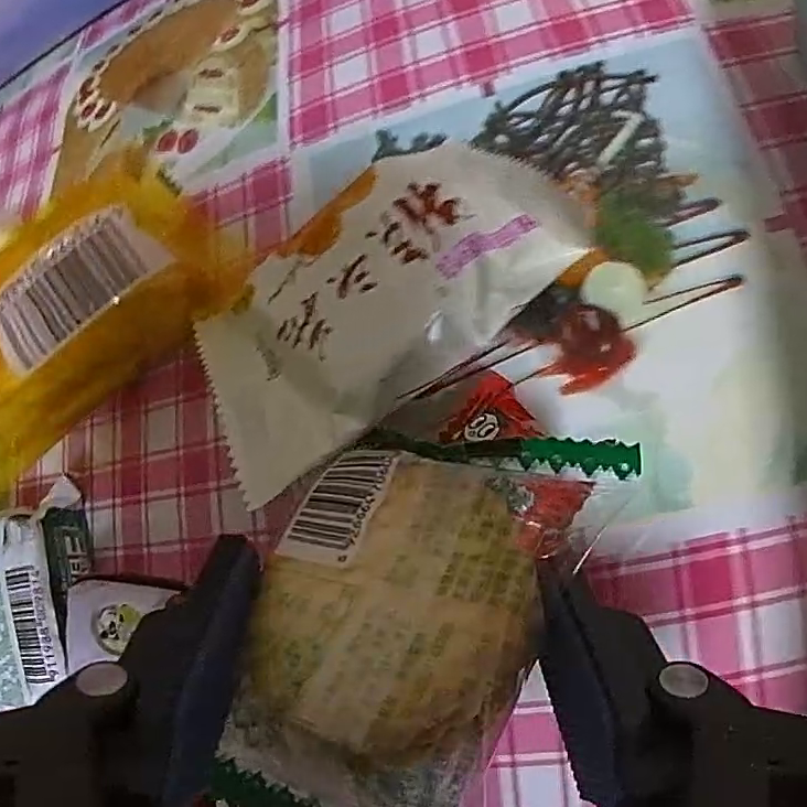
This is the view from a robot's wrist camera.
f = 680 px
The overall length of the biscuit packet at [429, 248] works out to 85 mm.
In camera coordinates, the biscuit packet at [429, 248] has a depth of 129 mm.
